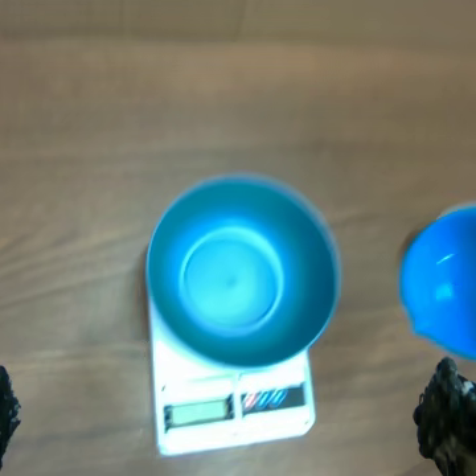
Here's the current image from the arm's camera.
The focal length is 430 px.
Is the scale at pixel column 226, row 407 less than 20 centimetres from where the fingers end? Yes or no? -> No
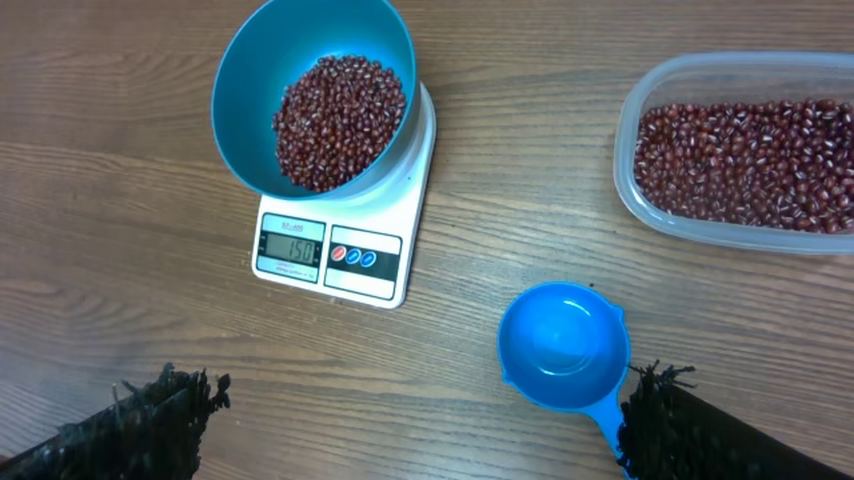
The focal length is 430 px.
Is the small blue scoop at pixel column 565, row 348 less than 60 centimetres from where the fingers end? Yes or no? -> Yes
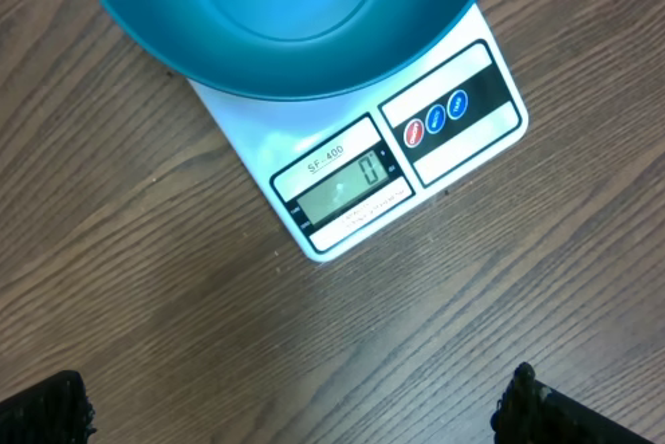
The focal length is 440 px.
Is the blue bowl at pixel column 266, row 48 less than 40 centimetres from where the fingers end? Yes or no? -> Yes
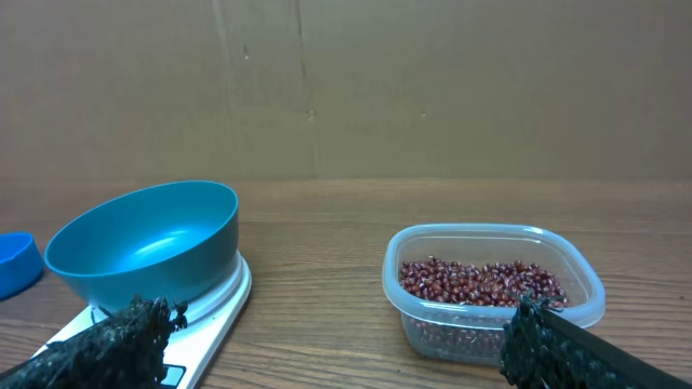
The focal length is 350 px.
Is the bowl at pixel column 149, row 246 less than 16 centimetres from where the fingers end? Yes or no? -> No
